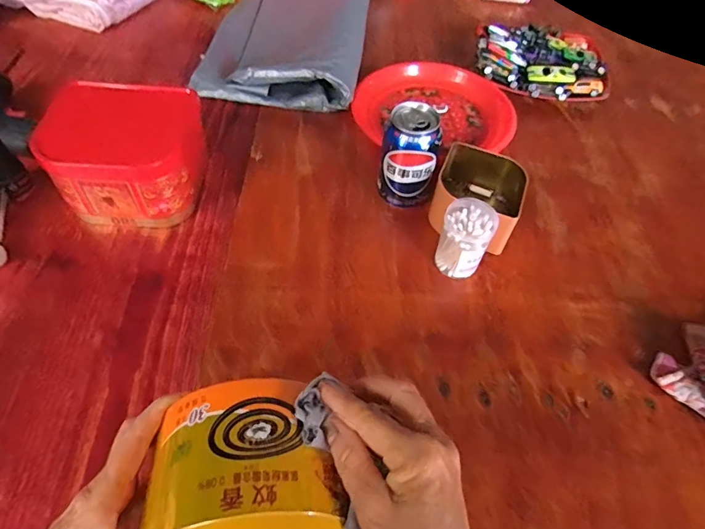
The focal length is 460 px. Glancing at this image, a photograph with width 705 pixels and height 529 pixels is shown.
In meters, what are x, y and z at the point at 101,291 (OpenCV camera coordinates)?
(-0.263, 0.029, 0.485)

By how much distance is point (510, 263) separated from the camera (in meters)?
0.520

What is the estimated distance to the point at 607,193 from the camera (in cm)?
58.5

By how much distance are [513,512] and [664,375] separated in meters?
0.204

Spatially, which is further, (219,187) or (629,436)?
(219,187)

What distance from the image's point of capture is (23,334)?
0.451 metres

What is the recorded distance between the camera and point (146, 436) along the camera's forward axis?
0.970ft

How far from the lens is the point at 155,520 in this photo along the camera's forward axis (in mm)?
255

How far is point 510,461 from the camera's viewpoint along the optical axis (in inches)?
15.46

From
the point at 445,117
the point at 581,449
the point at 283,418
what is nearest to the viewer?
the point at 283,418

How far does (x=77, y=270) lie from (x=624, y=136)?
2.399ft

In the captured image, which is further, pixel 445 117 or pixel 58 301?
pixel 445 117

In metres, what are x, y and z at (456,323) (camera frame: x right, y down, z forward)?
(0.106, 0.061, 0.472)

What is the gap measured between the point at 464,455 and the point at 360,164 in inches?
14.85

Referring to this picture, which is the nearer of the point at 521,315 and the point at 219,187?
the point at 521,315

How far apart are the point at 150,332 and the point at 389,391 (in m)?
0.280

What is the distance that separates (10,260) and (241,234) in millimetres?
243

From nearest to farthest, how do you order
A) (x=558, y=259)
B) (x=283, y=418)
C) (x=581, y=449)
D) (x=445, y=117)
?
1. (x=283, y=418)
2. (x=581, y=449)
3. (x=558, y=259)
4. (x=445, y=117)

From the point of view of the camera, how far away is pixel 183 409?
29.1cm

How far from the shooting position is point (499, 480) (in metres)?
0.384

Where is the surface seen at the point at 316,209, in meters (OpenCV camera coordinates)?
(-0.043, -0.065, 0.554)

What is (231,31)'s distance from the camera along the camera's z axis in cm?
75.7

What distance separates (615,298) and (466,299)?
16.1 cm
